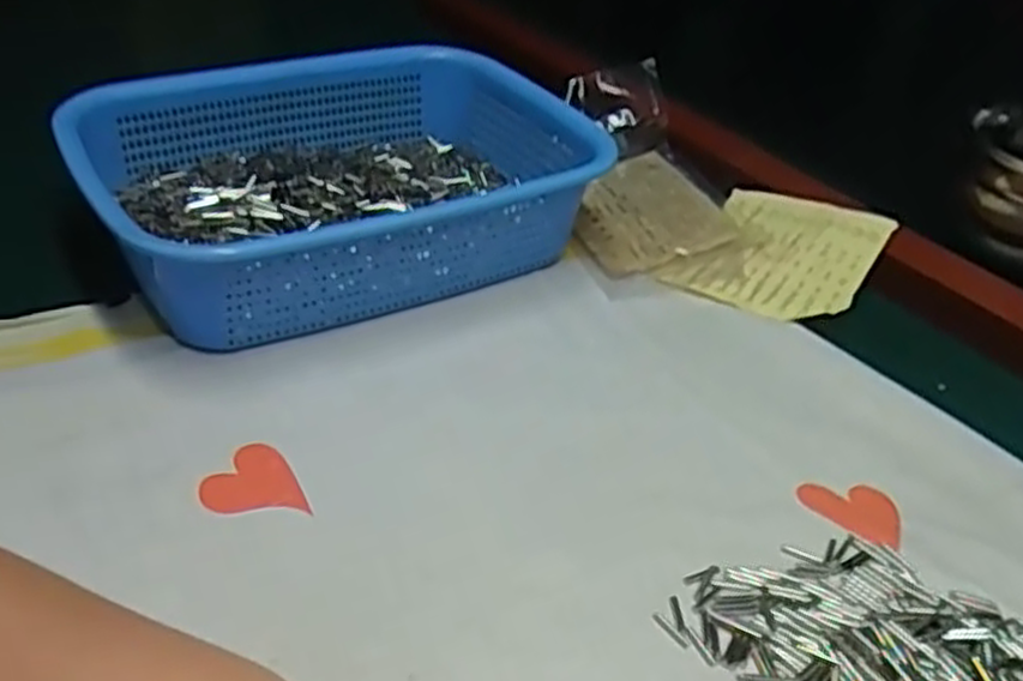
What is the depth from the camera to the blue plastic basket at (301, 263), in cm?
54.7
